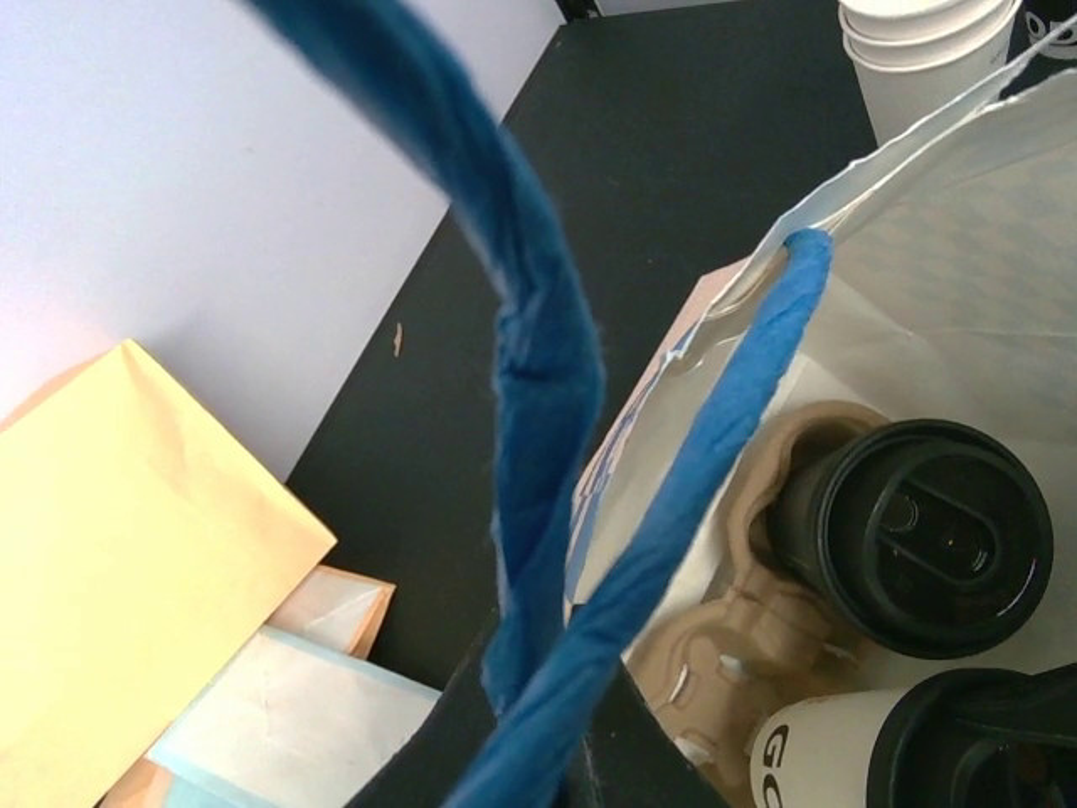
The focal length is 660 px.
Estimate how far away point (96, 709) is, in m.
0.42
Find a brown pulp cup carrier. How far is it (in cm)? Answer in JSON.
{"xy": [761, 647], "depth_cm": 30.7}
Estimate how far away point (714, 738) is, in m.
0.30
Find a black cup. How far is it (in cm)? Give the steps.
Pixel: (917, 526)
Edges: (850, 619), (995, 442)
Span in pixels = √((995 - 850)² + (619 - 442)²) = 229 px
Physical span ≈ 8.6 cm
Distance = focal length × physical span / span in pixels = 660 × 8.6 / 229 = 24.8 cm
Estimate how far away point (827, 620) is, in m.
0.31
